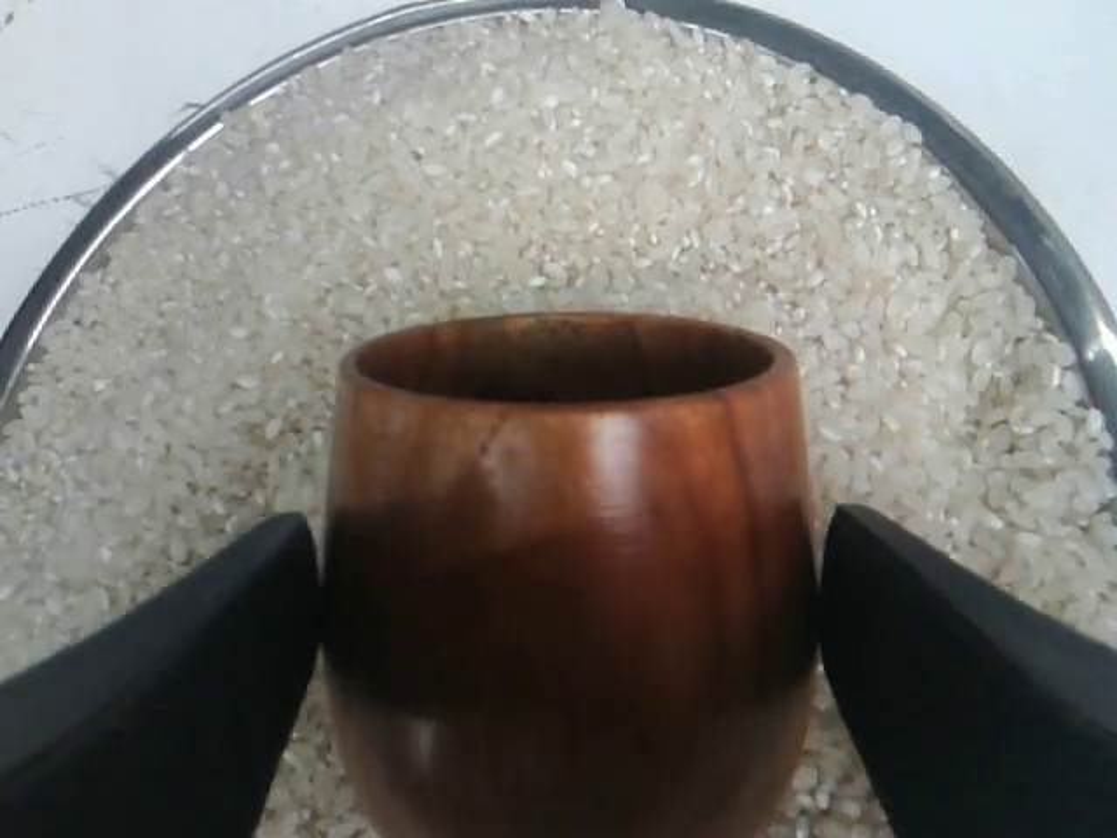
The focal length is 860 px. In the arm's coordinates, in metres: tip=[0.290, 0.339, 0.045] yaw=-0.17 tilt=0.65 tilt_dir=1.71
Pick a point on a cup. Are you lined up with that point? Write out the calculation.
Cup: pixel (568, 526)
Spot straight below the gripper: (568, 626)
Gap right in the picture ≈ 0.006 m
Gap up in the picture ≈ 0.011 m
Picture right, in the arm's axes = (cos(yaw), sin(yaw)) = (cos(-0.17), sin(-0.17)) = (0.986, -0.169)
Picture up, in the arm's axes = (-sin(yaw), cos(yaw)) = (0.169, 0.986)
Move = gap right * picture right + gap up * picture up = 0.006 * (0.986, -0.169) + 0.011 * (0.169, 0.986) = (0.008, 0.010) m
New position = tip + move = (0.290, 0.339) + (0.008, 0.010) = (0.298, 0.349) m
Distance to move = sqrt(0.008^2 + 0.010^2) = 0.013 m
Lined up (within 0.02 m)? 0.013 < 0.02, so yes
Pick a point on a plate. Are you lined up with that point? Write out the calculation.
Plate: pixel (105, 210)
Spot straight below the gripper: (568, 626)
Gap right in the picture ≈ -0.118 m
Gap up in the picture ≈ 0.091 m
Picture right, in the arm's axes = (cos(yaw), sin(yaw)) = (cos(-0.17), sin(-0.17)) = (0.986, -0.169)
Picture up, in the arm's axes = (-sin(yaw), cos(yaw)) = (0.169, 0.986)
Move = gap right * picture right + gap up * picture up = -0.118 * (0.986, -0.169) + 0.091 * (0.169, 0.986) = (-0.101, 0.110) m
New position = tip + move = (0.290, 0.339) + (-0.101, 0.110) = (0.189, 0.449) m
Distance to move = sqrt((-0.101)^2 + 0.110^2) = 0.149 m
Lined up (within 0.02 m)? 0.149 >= 0.02, so no
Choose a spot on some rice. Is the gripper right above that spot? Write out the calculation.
Rice: pixel (576, 175)
Spot straight below the gripper: (568, 626)
Gap right in the picture ≈ -0.006 m
Gap up in the picture ≈ 0.086 m
Picture right, in the arm's axes = (cos(yaw), sin(yaw)) = (cos(-0.17), sin(-0.17)) = (0.986, -0.169)
Picture up, in the arm's axes = (-sin(yaw), cos(yaw)) = (0.169, 0.986)
Move = gap right * picture right + gap up * picture up = -0.006 * (0.986, -0.169) + 0.086 * (0.169, 0.986) = (0.009, 0.086) m
New position = tip + move = (0.290, 0.339) + (0.009, 0.086) = (0.299, 0.425) m
Distance to move = sqrt(0.009^2 + 0.086^2) = 0.086 m
Lined up (within 0.02 m)? 0.086 >= 0.02, so no
